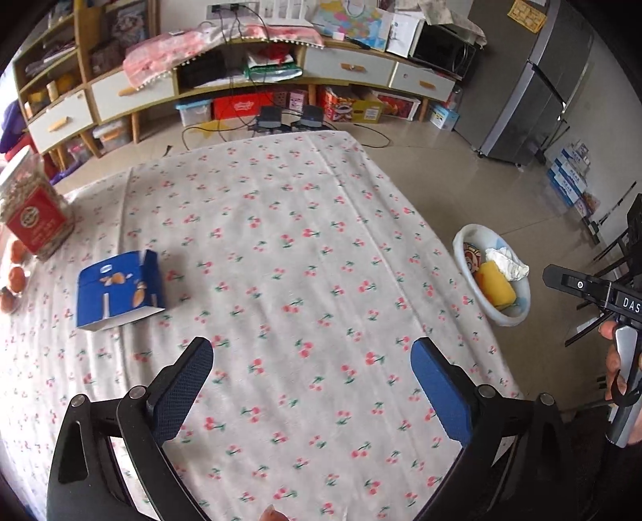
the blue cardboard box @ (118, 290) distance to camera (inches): 7.2
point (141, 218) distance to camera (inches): 9.9
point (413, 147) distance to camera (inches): 43.6
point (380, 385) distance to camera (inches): 8.0
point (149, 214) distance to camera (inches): 10.1
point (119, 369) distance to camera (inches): 6.5
